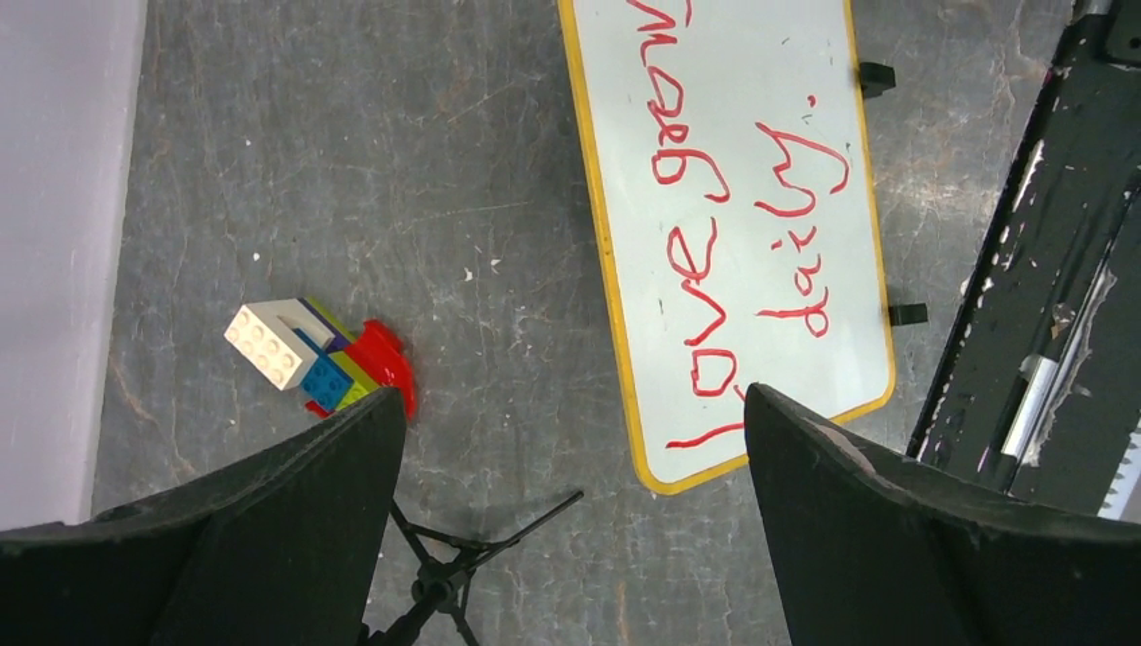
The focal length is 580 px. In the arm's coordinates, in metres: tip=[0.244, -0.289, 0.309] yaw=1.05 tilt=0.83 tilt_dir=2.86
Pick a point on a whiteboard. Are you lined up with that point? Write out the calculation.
Whiteboard: pixel (719, 101)
Spot straight below the gripper: (647, 339)
Gap right in the picture: about 0.033 m
Gap up in the picture: about 0.124 m
Picture right, in the arm's axes = (cos(yaw), sin(yaw)) = (cos(1.05), sin(1.05)) = (0.498, 0.867)
Picture up, in the arm's axes = (-sin(yaw), cos(yaw)) = (-0.867, 0.498)
Move = gap right * picture right + gap up * picture up = 0.033 * (0.498, 0.867) + 0.124 * (-0.867, 0.498) = (-0.091, 0.090) m
New position = tip + move = (0.244, -0.289) + (-0.091, 0.090) = (0.153, -0.199) m
Length of the move = sqrt((-0.091)^2 + 0.090^2) = 0.128 m
Lined up (within 0.02 m)? 0.128 >= 0.02, so no
